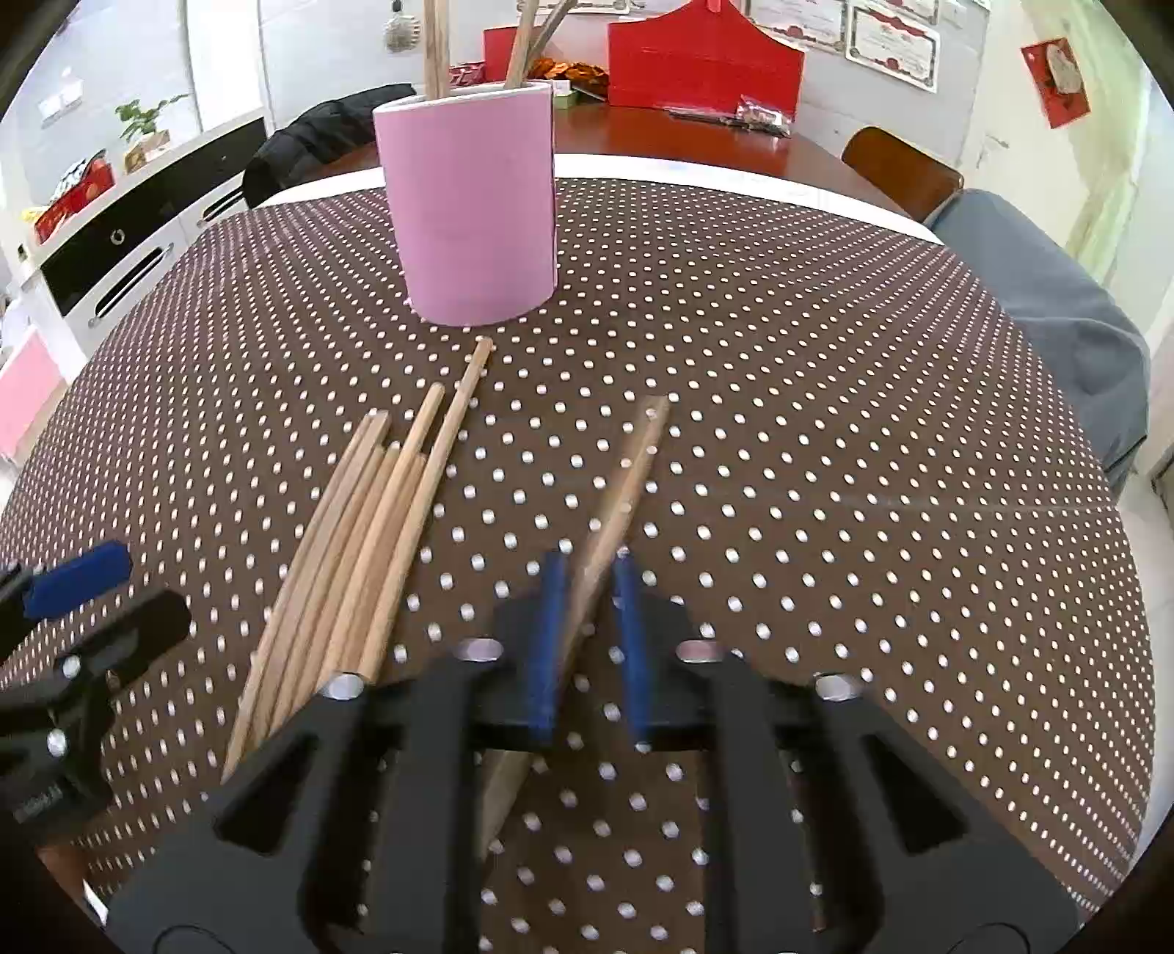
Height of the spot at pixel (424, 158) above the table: 8.4 cm
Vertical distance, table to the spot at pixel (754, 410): 0.0 cm
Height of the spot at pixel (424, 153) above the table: 8.6 cm
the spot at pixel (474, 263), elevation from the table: 3.2 cm
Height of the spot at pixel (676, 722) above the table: 4.7 cm
